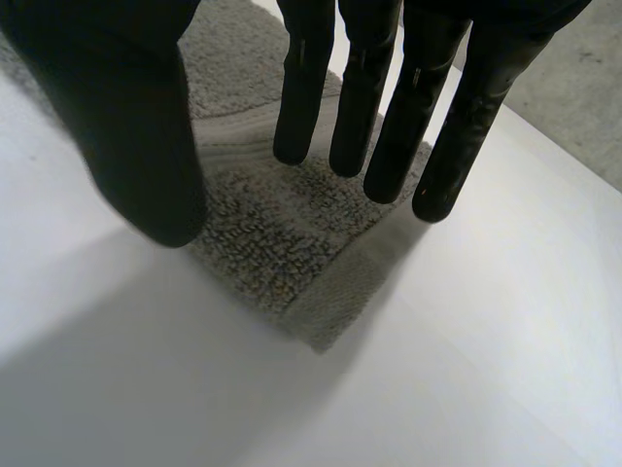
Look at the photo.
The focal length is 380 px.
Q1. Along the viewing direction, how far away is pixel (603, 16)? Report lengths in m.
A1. 0.496 meters

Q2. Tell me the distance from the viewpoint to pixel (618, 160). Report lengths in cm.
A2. 54.8 centimeters

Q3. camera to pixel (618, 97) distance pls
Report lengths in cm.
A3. 51.9 centimeters

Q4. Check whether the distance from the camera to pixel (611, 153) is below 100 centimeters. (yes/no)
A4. Yes

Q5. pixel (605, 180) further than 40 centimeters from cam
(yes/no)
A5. Yes

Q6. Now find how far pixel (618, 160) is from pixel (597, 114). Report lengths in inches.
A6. 2.9 inches

